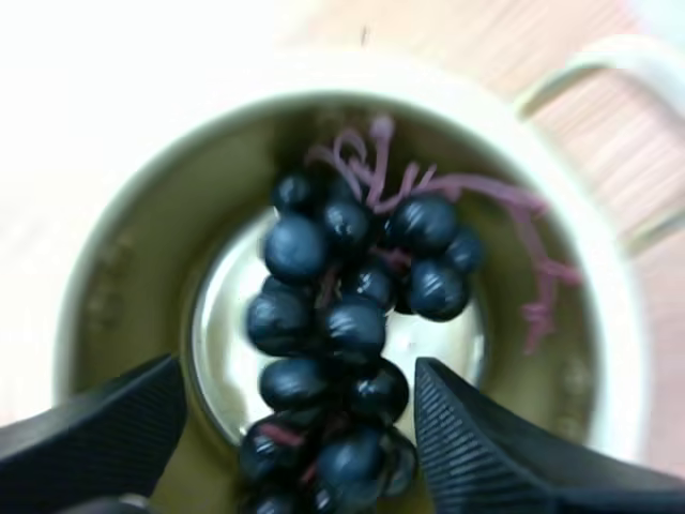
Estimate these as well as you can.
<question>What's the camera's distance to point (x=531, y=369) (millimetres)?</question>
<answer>142 millimeters</answer>
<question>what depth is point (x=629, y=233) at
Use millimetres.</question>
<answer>187 millimeters</answer>
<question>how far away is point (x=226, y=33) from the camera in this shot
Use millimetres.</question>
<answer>199 millimeters</answer>
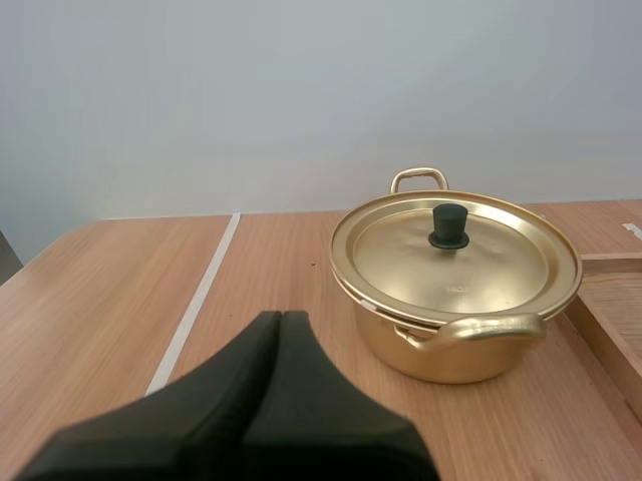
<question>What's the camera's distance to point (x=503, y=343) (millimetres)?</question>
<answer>210 millimeters</answer>
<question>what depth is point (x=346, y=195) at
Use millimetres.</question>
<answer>486 millimeters</answer>
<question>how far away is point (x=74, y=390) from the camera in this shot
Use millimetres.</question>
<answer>279 millimeters</answer>
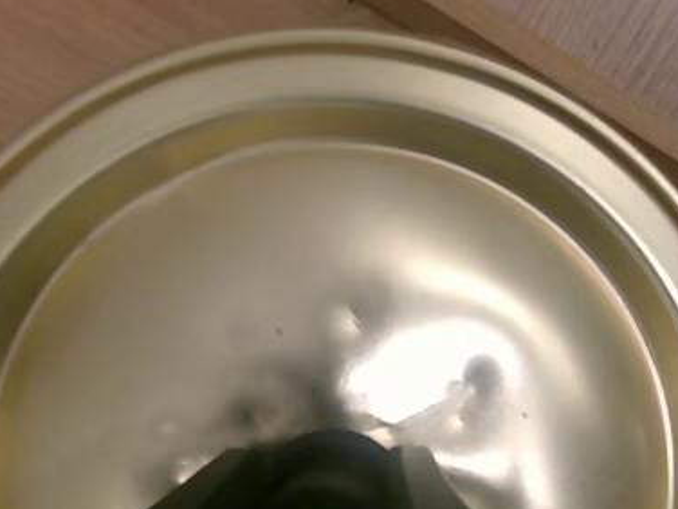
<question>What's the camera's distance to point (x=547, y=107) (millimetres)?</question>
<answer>129 millimeters</answer>
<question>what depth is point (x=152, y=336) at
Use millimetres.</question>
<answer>142 millimeters</answer>
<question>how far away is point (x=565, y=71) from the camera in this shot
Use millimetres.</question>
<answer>176 millimeters</answer>
